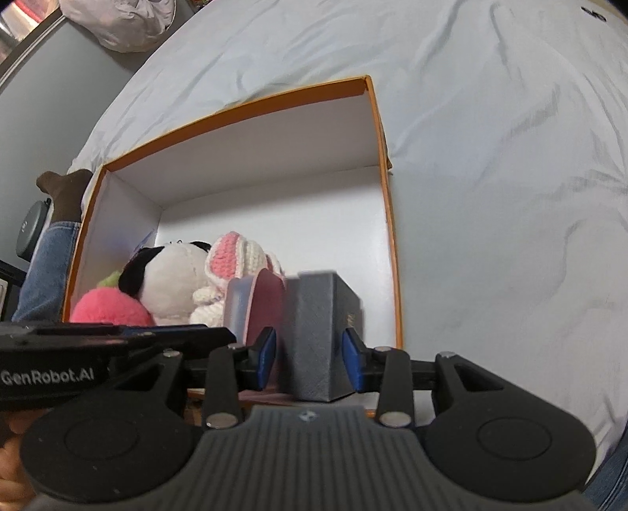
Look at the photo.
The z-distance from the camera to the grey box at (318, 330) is 141 mm.
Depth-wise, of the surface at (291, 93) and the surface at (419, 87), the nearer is the surface at (291, 93).
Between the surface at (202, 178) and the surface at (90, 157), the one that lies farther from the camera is the surface at (90, 157).
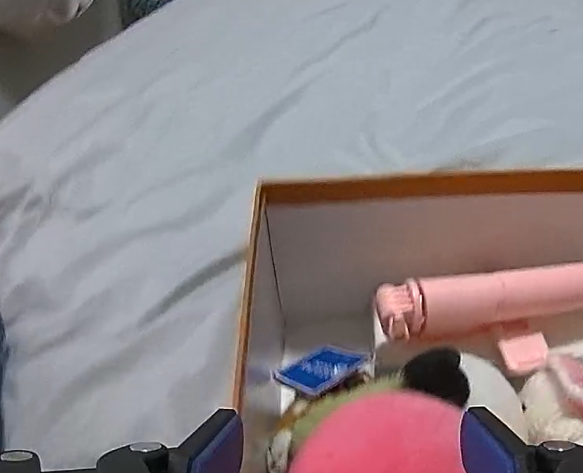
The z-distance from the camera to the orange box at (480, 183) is 330 mm.
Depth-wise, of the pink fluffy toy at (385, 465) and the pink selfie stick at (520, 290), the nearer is the pink fluffy toy.
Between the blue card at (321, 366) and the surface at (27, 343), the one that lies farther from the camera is the surface at (27, 343).
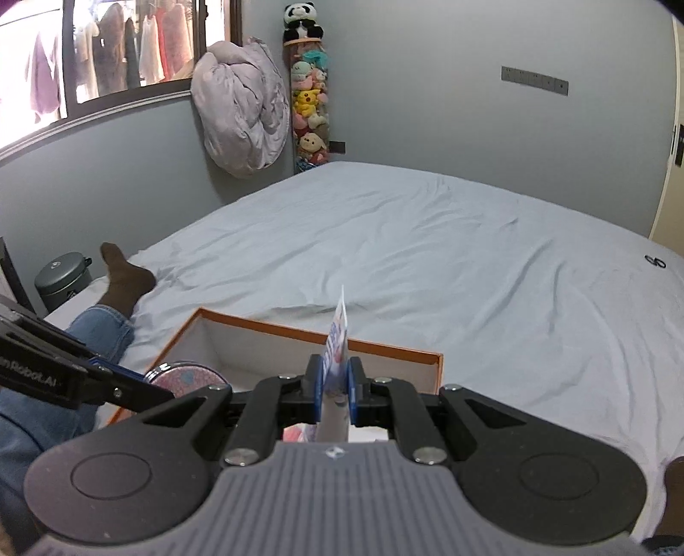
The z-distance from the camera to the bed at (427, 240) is 693 mm.
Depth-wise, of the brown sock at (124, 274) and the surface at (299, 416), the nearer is the surface at (299, 416).
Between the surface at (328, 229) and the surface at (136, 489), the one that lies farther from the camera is the surface at (328, 229).
